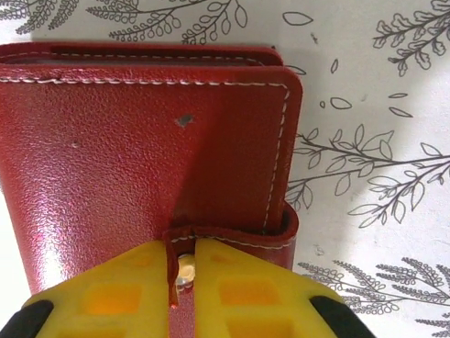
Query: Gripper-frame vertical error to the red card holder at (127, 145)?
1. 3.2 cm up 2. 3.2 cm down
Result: 1
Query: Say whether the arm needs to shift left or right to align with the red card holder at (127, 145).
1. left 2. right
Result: 1
